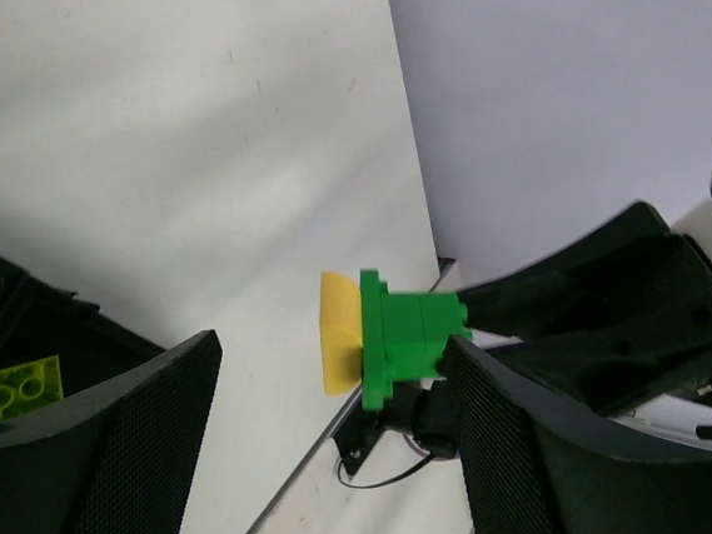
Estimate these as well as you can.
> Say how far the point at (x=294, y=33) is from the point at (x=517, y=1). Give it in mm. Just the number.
275
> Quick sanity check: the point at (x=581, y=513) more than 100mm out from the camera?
No.
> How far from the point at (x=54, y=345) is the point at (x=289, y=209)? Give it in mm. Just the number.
245
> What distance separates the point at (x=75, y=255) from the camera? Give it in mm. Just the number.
315
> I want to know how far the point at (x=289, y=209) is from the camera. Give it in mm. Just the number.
483
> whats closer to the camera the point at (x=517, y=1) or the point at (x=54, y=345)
point at (x=54, y=345)
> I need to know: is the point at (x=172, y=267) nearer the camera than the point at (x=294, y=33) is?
Yes.
